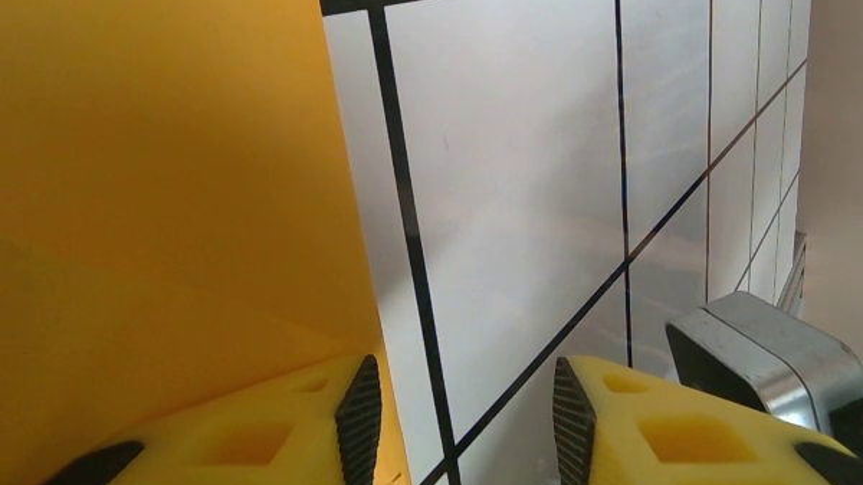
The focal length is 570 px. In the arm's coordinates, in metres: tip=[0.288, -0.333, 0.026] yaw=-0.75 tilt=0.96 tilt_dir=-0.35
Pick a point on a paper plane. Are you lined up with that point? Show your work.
Paper plane: at (158, 184)
Where the gripper would land if lowered straight down: (378, 347)
Offset right in the image ~ -0.039 m
Offset up in the image ~ 0.036 m
Image right, in the arm's axes = (cos(yaw), sin(yaw)) = (cos(-0.75), sin(-0.75)) = (0.732, -0.682)
Image up, in the arm's axes = (-sin(yaw), cos(yaw)) = (0.682, 0.732)
Move = offset right * image right + offset up * image up = -0.039 * (0.732, -0.682) + 0.036 * (0.682, 0.732) = (-0.004, 0.053) m
Goal = tip + move = (0.288, -0.333) + (-0.004, 0.053) = (0.284, -0.280) m
Distance to move = sqrt((-0.004)**2 + 0.053**2) = 0.053 m
Lined up (within 0.02 m)? 0.053 >= 0.02, so no
